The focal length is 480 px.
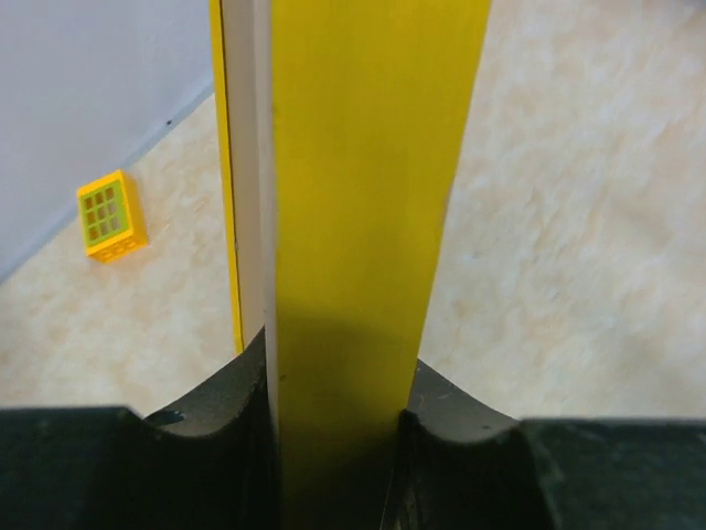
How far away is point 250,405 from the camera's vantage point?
0.260 ft

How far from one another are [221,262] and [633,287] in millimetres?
418

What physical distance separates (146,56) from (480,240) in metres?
0.443

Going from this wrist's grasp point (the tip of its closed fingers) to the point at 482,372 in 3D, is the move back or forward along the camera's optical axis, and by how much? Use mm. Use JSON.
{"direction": "forward", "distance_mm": 297}

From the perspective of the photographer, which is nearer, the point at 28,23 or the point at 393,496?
the point at 393,496

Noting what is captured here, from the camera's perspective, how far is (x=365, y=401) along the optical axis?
69 millimetres

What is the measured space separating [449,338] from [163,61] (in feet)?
1.551

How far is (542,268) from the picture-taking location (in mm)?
469

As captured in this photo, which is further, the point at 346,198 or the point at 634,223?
the point at 634,223

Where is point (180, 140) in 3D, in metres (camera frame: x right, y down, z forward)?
(-0.224, -0.161, 0.606)

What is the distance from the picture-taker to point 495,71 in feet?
1.812

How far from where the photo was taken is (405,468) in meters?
0.082

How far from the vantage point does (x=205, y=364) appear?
0.497m

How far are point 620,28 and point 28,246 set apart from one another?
2.499 ft

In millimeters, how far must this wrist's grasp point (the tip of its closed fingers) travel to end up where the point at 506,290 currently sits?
354

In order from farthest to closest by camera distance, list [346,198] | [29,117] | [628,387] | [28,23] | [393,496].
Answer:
[29,117] → [28,23] → [628,387] → [393,496] → [346,198]

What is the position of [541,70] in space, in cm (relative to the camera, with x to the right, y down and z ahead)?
(21.0, -21.8, 54.2)

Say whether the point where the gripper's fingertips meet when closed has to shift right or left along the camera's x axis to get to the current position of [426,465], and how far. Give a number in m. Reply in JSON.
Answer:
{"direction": "right", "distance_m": 0.017}

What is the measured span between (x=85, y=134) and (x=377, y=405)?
62.4cm

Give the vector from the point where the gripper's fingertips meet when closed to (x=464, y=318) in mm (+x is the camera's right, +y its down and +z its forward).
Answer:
(115, 32, 317)

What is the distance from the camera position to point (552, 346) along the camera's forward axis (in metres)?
0.444

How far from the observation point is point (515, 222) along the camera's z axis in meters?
0.489

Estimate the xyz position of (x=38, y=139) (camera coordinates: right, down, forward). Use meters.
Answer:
(-0.365, -0.145, 0.530)

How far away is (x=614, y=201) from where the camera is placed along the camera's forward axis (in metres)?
0.478

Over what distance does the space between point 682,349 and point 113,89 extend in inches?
25.70

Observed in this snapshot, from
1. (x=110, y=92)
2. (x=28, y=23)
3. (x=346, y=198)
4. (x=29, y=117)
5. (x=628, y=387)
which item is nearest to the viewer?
(x=346, y=198)

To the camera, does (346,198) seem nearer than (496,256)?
Yes
